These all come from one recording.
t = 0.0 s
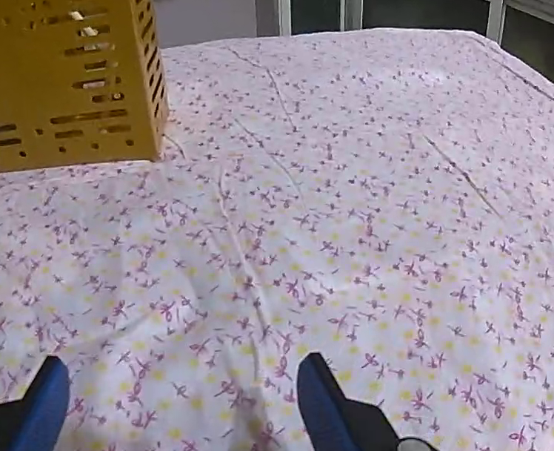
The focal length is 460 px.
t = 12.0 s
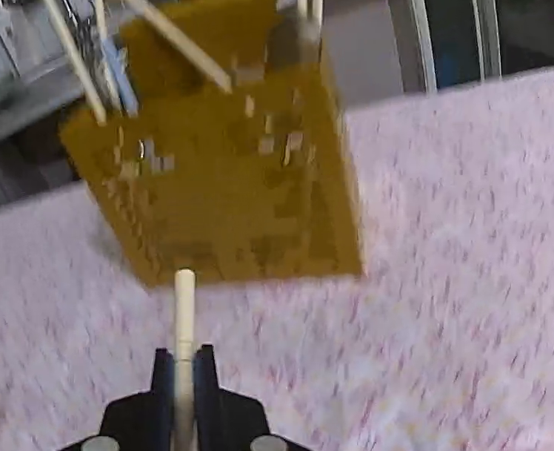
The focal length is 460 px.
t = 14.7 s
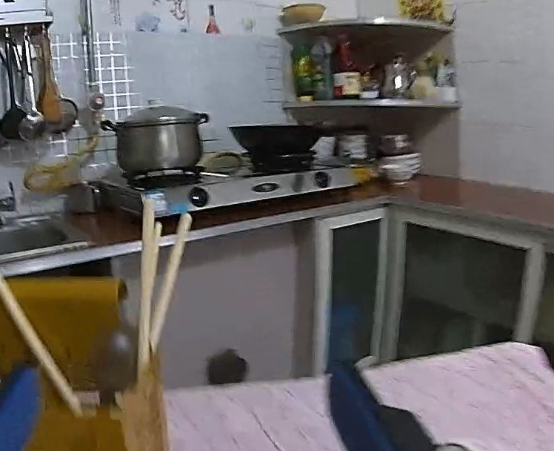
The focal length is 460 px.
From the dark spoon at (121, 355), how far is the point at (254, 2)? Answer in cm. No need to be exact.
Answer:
178
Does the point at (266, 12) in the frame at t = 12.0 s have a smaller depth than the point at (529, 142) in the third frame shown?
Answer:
yes
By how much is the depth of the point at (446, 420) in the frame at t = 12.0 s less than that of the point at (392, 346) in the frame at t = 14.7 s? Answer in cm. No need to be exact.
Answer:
132
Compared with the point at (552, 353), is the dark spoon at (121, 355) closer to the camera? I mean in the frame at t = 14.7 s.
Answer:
yes
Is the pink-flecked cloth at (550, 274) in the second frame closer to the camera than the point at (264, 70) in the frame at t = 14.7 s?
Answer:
yes
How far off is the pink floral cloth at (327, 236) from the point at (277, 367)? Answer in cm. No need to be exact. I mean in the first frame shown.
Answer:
8
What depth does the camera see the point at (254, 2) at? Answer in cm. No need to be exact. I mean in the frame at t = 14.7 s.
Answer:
172
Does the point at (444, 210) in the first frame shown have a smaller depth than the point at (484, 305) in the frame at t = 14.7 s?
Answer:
yes
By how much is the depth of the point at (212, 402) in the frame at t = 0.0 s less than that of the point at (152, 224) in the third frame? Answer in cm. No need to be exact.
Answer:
9
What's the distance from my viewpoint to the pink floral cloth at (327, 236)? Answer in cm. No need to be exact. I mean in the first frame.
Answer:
22
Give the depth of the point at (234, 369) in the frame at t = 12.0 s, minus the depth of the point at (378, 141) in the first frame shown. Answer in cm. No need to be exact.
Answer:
-5
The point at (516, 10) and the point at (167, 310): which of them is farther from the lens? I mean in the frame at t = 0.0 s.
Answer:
point at (516, 10)
